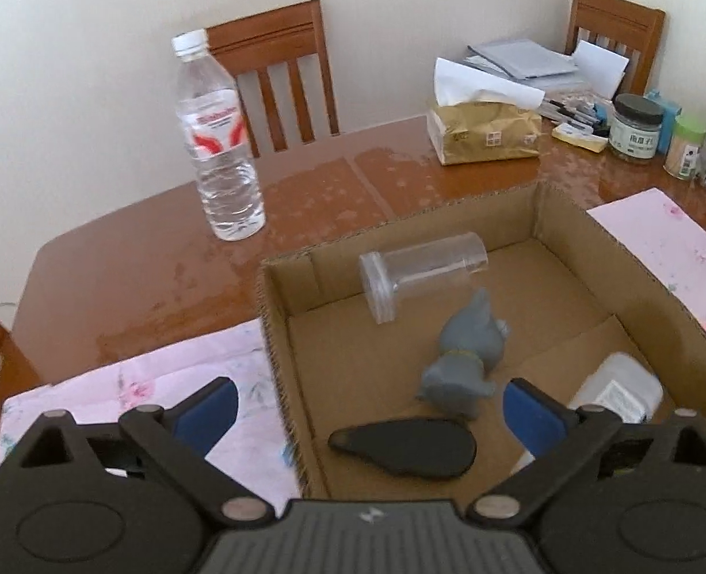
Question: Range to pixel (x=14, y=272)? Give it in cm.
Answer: approximately 112 centimetres

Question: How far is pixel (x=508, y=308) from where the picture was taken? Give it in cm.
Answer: approximately 32 centimetres

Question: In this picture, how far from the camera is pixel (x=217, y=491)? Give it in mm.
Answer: approximately 65 millimetres

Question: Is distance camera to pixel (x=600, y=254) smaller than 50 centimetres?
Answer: yes

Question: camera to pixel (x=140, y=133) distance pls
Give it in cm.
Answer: approximately 104 centimetres

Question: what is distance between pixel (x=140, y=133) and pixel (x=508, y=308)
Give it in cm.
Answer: approximately 111 centimetres

